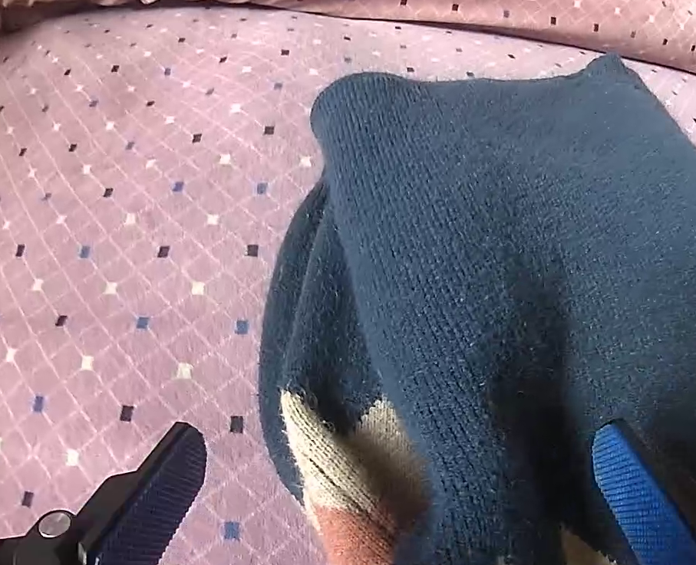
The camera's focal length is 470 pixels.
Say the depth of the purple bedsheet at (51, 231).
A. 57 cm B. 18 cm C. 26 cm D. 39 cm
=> C
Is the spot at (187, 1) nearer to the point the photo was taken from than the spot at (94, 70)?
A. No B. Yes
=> A
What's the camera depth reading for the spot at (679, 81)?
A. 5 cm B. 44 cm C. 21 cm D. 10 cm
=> B
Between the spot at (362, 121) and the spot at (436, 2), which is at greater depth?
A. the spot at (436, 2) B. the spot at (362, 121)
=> A
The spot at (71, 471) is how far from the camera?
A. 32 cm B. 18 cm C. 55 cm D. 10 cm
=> B
